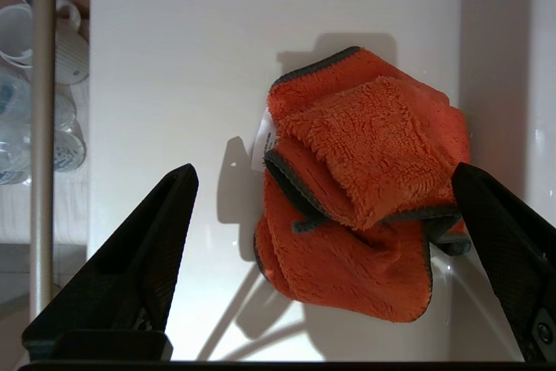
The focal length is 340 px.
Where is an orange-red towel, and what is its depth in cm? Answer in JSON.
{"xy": [366, 155], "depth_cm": 12.6}
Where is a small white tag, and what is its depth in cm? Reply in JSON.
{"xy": [265, 138], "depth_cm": 19.7}
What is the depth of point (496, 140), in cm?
16.1
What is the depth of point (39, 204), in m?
0.218
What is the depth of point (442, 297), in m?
0.198
